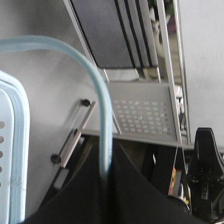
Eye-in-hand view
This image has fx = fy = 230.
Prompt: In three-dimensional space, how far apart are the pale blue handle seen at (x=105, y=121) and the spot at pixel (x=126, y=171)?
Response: 22 millimeters

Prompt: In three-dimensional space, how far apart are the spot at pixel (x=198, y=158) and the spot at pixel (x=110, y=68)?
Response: 717 millimeters

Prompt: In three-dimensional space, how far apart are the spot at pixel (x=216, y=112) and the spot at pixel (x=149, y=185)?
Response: 1006 millimeters

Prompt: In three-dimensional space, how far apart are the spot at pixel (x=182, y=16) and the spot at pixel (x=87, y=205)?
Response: 819 millimeters

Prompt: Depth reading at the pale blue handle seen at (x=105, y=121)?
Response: 96 millimeters

